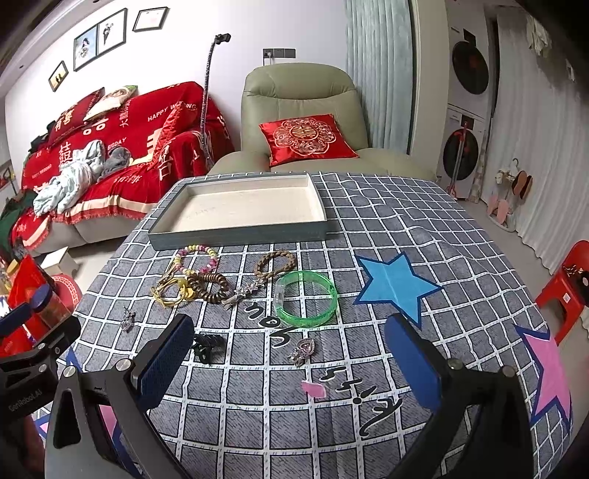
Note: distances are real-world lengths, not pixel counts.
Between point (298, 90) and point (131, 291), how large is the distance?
1.381m

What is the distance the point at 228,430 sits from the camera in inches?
5.72

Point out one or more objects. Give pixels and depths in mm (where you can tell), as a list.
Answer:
- green bangle (306, 297)
- empty tray (239, 232): 328 mm
- tablecloth (387, 228): 373 mm

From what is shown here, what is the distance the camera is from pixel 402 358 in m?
0.082

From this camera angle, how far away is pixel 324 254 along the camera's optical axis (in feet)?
1.062

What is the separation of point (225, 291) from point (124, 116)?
1.821m

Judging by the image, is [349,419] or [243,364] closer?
[349,419]

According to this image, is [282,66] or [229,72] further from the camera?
[229,72]

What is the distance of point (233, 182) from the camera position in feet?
1.606

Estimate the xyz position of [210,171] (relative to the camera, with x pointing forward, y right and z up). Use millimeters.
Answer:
(850, -318, 331)

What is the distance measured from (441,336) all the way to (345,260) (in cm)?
16.9

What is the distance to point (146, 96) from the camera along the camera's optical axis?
114.6 centimetres

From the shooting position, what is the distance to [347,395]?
0.169 meters

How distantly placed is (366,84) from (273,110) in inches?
26.96

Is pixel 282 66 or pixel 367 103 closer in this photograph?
pixel 282 66

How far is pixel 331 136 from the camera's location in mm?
1014

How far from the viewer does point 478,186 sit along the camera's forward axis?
1647 mm

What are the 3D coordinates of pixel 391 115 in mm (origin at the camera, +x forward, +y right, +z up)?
(1032, 595, 786)
